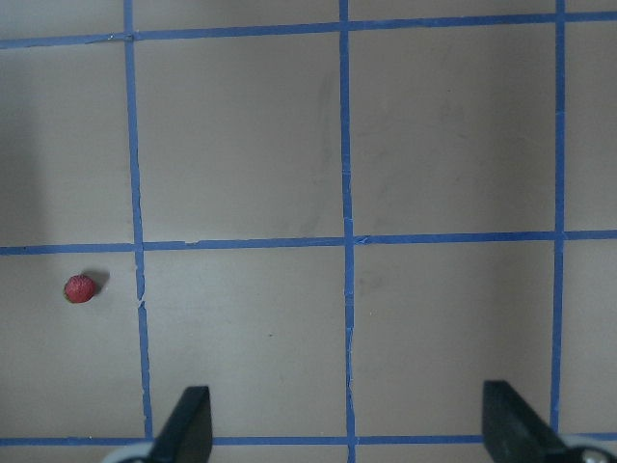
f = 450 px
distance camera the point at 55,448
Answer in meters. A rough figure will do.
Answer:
0.54m
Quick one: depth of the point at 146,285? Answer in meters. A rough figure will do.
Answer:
0.52m
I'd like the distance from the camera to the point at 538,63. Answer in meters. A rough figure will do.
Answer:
0.48m
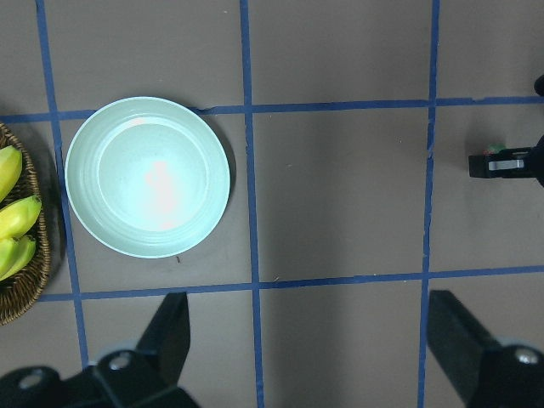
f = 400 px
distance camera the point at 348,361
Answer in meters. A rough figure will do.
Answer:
0.57m
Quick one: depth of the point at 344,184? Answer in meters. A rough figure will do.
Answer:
0.53m
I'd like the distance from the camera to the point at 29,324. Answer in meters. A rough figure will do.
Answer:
0.53m
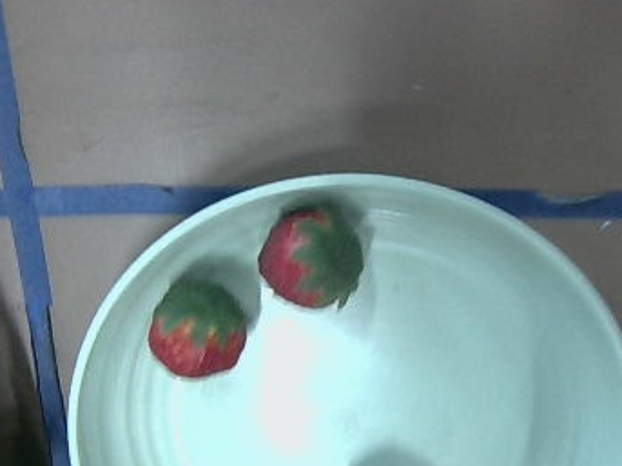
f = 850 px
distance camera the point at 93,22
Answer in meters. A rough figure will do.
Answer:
0.27m
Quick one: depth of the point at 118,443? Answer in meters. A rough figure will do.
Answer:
0.30m
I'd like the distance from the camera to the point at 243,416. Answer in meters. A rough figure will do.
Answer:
0.30m
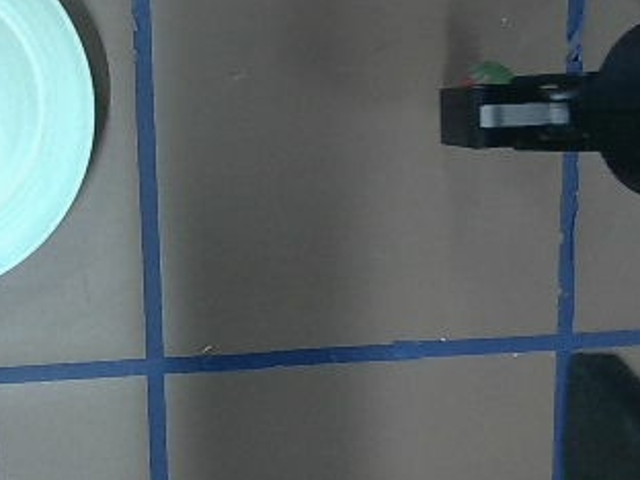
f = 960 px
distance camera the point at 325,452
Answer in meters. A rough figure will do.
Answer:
0.58m
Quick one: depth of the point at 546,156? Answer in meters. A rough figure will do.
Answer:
0.56m
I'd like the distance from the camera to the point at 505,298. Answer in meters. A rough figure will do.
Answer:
0.57m
